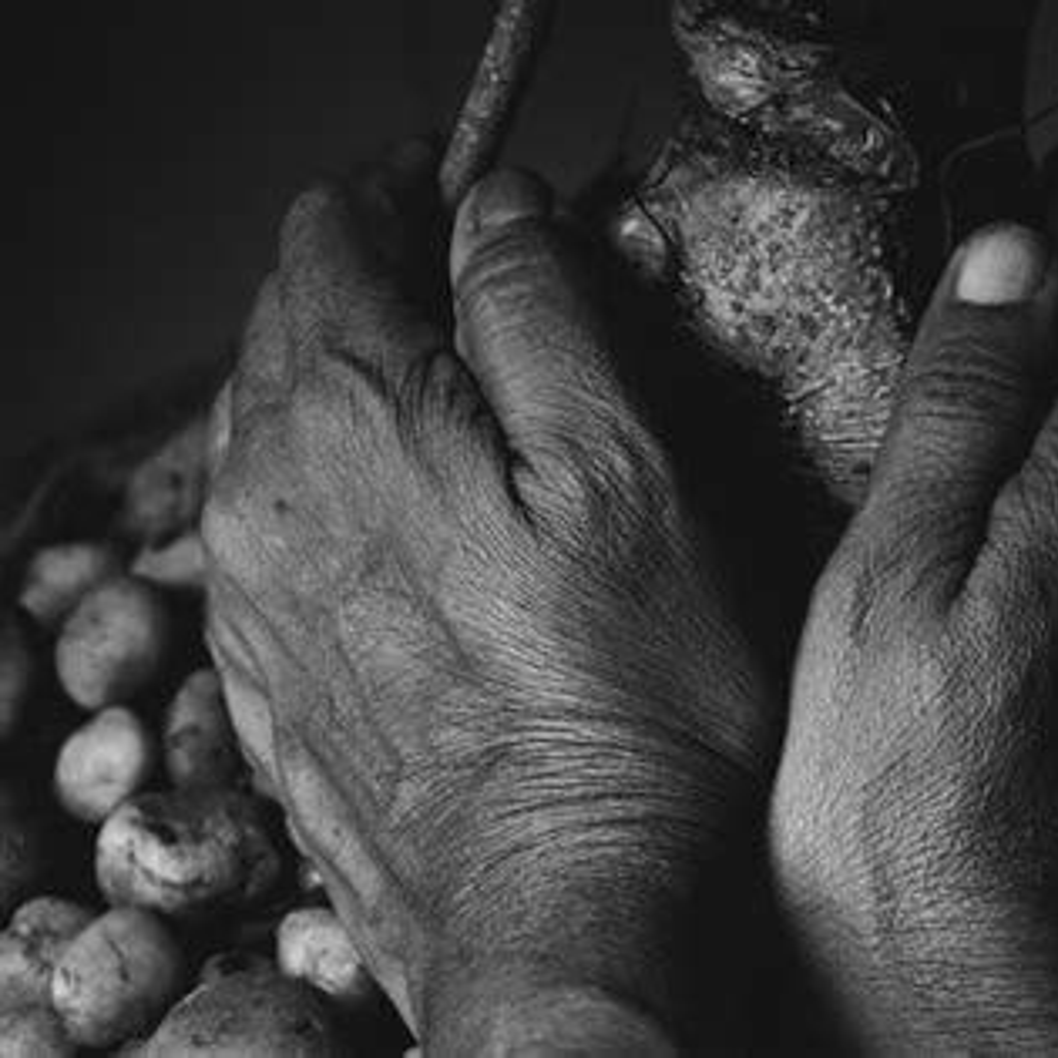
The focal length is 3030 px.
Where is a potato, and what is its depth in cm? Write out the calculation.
Location: (186, 854)
Edges: (95, 858), (277, 851)
Span in pixels = √((277 - 95)² + (858 - 851)²) = 182 px
Actual span ≈ 4.3 cm
Depth = focal length · actual span / span in pixels = 3030 · 4.3 / 182 = 71.6 cm
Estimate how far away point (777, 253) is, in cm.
65.3
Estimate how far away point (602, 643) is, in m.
0.600
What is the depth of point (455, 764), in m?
0.604
